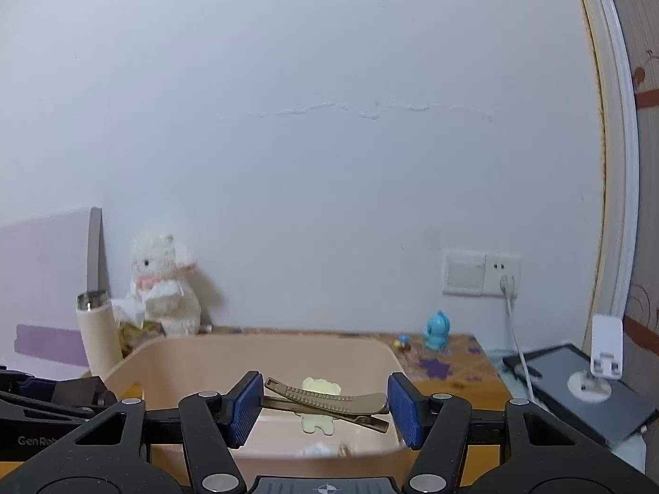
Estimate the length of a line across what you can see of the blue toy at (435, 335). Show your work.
Real size ≈ 7.2 cm
Edge pixels: (431, 349), (443, 312)
Size in pixels = √((443 − 431)² + (349 − 312)²) = 39 px
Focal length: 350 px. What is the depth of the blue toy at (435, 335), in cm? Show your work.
Depth = focal length × real size ÷ size in pixels = 350 × 7.2 ÷ 39 = 64.6 cm
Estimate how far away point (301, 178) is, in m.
0.645
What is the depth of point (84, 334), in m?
0.455
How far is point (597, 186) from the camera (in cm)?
57.5
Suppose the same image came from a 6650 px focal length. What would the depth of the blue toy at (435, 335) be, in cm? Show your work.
Depth = focal length × real size ÷ size in pixels = 6650 × 7.2 ÷ 39 = 1227.7 cm
